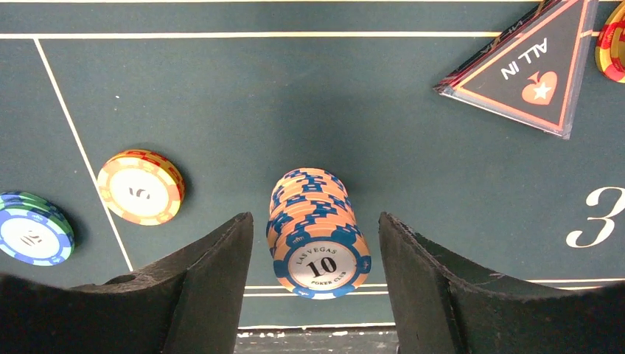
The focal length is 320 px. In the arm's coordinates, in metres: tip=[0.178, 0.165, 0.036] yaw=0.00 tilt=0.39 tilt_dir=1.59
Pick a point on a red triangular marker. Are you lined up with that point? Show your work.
Red triangular marker: pixel (517, 80)
Spot straight below the gripper: (314, 238)
Offset right in the image ≈ 0.088 m
Offset up in the image ≈ 0.068 m
Image right, in the arm's axes = (cos(yaw), sin(yaw)) = (cos(0.00), sin(0.00)) = (1.000, 0.000)
Image up, in the arm's axes = (-sin(yaw), cos(yaw)) = (0.000, 1.000)
Move = offset right × image right + offset up × image up = 0.088 × (1.000, 0.000) + 0.068 × (0.000, 1.000) = (0.088, 0.068) m
Goal = tip + move = (0.178, 0.165) + (0.088, 0.068) = (0.266, 0.233) m
Length of the move = √(0.088² + 0.068²) = 0.111 m
Lined up (within 0.02 m)? 0.111 ≥ 0.02, so no
